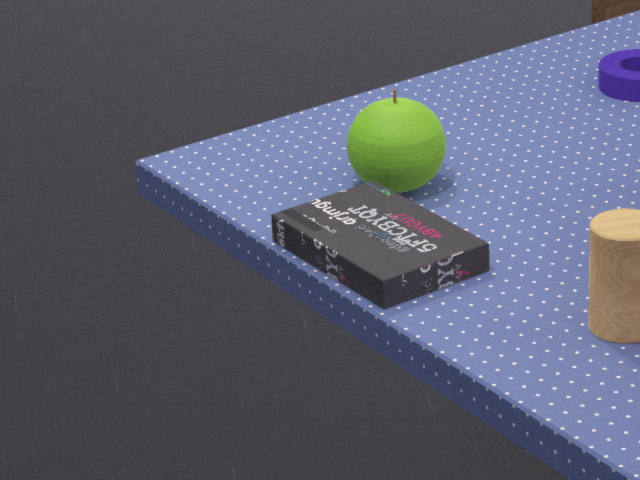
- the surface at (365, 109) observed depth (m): 1.61
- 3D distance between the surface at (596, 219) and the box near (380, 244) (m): 0.17
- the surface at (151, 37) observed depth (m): 4.51
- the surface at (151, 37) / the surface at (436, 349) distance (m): 3.17
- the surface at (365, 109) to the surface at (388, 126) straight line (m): 0.03
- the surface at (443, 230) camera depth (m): 1.51
